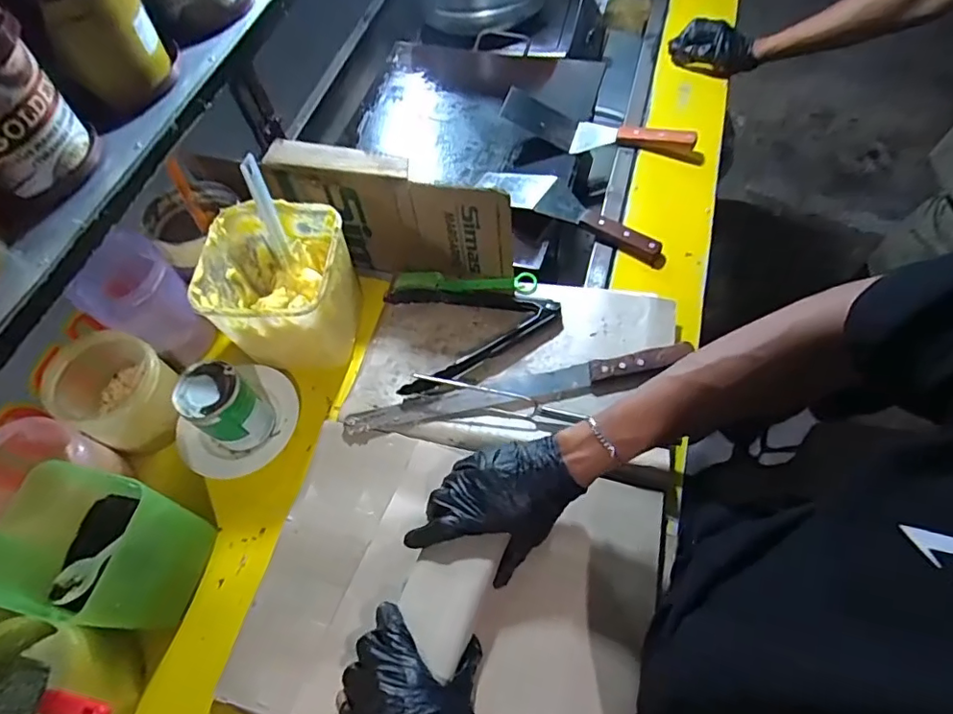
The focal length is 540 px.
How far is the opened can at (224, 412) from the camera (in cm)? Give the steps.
Edge pixels: (173, 407), (273, 407)
Physical span ≈ 11.7 cm
Span in the image = 273 − 173 = 100 px
Depth = focal length × physical span ÷ span in the image = 540 × 11.7 ÷ 100 = 63.2 cm
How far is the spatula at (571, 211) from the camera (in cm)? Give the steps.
Edge pixels: (485, 173), (662, 246)
Physical span ≈ 28.0 cm
Span in the image = √((662 − 485)² + (246 − 173)²) = 191 px
Depth = focal length × physical span ÷ span in the image = 540 × 28.0 ÷ 191 = 79.2 cm
